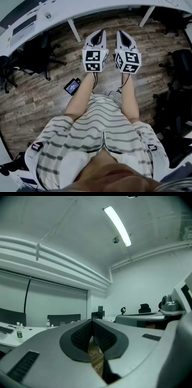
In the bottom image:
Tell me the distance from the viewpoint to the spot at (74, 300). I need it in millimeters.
1584 millimeters
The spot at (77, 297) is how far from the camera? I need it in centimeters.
168.0 centimeters
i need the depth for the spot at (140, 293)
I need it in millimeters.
1803 millimeters
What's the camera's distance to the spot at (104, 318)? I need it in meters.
1.921 meters
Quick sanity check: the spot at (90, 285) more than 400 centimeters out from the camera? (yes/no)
no
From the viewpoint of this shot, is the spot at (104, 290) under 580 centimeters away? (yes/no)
yes
